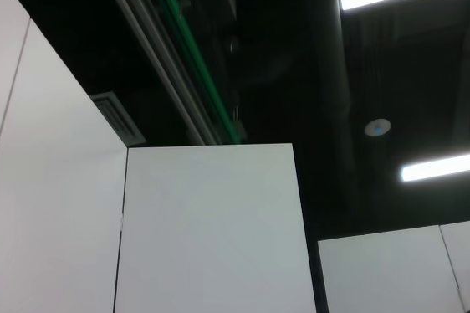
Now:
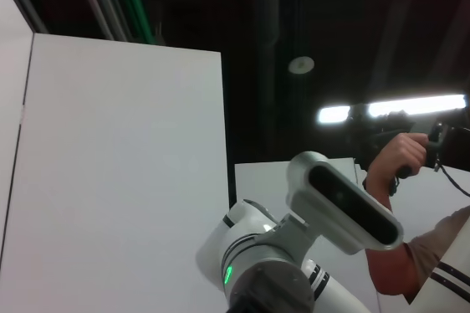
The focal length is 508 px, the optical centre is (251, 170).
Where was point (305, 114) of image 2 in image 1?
[387, 173]
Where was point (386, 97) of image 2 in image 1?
out of view
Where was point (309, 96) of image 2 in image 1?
[390, 156]
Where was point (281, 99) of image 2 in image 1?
[361, 162]
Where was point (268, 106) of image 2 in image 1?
[348, 171]
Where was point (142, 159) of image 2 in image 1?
[227, 253]
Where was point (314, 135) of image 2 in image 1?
[400, 194]
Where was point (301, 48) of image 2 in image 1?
[375, 111]
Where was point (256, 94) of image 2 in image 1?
[334, 160]
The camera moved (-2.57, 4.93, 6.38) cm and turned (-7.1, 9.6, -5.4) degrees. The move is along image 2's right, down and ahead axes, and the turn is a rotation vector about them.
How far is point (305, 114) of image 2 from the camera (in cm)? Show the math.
In image 1: (387, 173)
Lens distortion: small
Without the rotation = (387, 173) rotated by (7.1, -9.6, 5.4) degrees = (301, 119)
Parallax in y = 119 - 114 = 5 px, too small to triangulate
Depth ≈ 491.8 cm
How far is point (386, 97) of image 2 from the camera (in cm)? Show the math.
In image 1: out of view, so can't triangulate
Depth ≈ 454.4 cm
